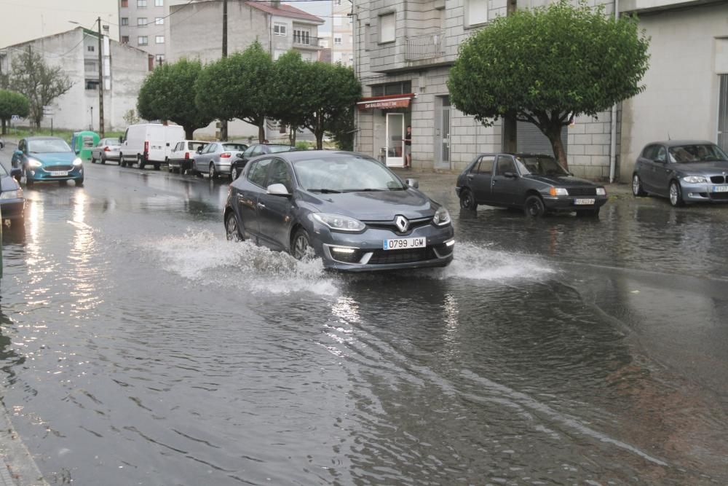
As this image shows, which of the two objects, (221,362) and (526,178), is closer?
(221,362)

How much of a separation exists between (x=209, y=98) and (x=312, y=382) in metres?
40.8

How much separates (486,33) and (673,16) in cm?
612

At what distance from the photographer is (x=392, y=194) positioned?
10383mm

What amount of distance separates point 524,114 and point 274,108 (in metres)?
19.8

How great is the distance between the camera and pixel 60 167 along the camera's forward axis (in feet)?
90.8

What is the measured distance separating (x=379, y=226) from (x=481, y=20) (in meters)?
26.1

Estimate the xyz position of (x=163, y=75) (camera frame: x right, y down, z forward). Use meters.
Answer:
(-12.84, -10.72, 56.69)

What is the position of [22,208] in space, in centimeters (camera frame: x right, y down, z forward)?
(-596, -61, 1548)

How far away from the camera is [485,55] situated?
951 inches

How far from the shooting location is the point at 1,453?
14.6 ft

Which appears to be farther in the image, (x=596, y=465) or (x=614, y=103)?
(x=614, y=103)

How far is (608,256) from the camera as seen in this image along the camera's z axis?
1223cm

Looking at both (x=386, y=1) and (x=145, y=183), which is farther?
(x=386, y=1)

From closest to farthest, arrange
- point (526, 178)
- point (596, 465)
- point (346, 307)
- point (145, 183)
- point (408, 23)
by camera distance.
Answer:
point (596, 465)
point (346, 307)
point (526, 178)
point (145, 183)
point (408, 23)

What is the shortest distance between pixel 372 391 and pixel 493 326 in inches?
88.1

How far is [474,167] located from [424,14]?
63.8 feet

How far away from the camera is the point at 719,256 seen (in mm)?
12203

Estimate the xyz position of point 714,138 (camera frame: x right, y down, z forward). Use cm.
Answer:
(1015, -304, 2564)

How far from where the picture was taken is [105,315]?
8.01m

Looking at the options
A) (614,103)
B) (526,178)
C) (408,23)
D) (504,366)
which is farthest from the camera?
(408,23)

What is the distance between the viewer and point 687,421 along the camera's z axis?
489cm

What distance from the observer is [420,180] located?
33.2 m
